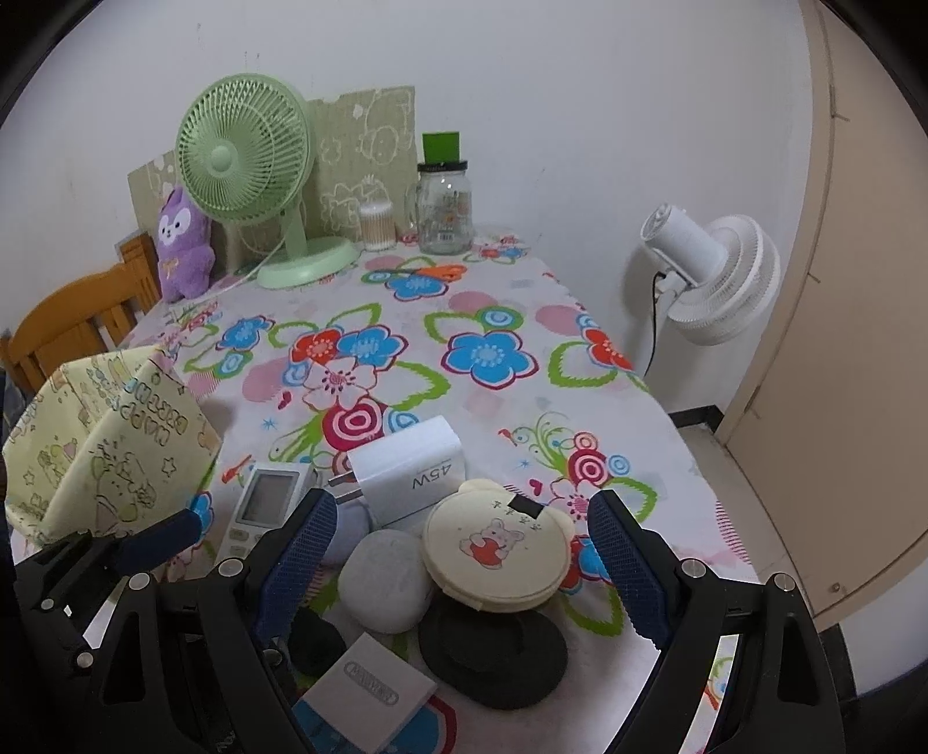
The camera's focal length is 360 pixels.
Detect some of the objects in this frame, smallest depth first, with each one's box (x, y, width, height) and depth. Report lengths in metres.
black round object: [418, 594, 149, 116], 0.125 m
black round object: [287, 607, 59, 71], 0.133 m
white round case: [423, 480, 150, 132], 0.152 m
white square adapter: [328, 416, 137, 112], 0.169 m
white remote control: [216, 462, 102, 102], 0.184 m
green desk fan: [175, 74, 185, 214], 0.286 m
purple plush toy: [156, 186, 59, 117], 0.438 m
glass jar: [406, 161, 68, 94], 0.448 m
white wall fan: [633, 204, 148, 172], 0.493 m
cotton swab container: [358, 200, 38, 51], 0.503 m

